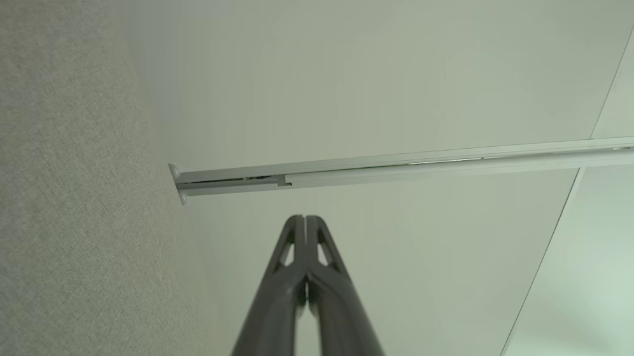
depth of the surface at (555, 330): 42.9in
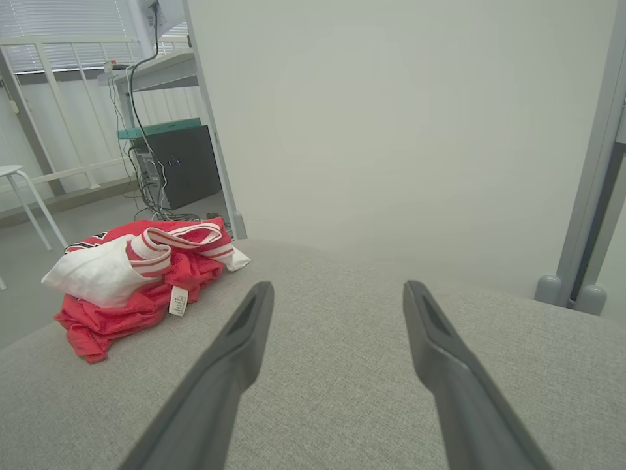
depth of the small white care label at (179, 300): 14.9in
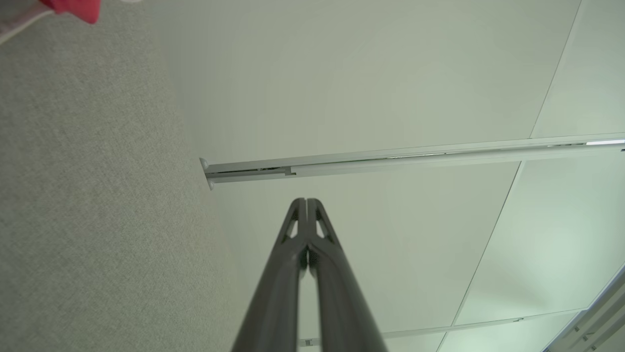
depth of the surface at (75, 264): 5.9in
